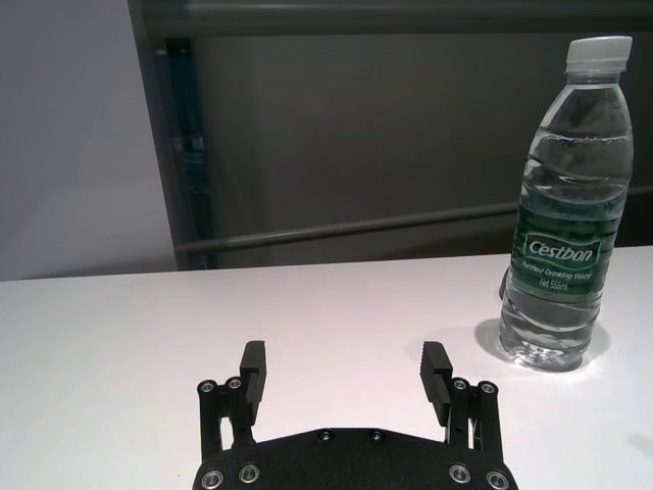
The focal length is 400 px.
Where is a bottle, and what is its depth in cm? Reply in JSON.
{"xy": [567, 235], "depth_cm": 24.2}
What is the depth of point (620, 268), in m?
0.43
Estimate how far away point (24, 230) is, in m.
0.42
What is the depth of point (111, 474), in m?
0.22
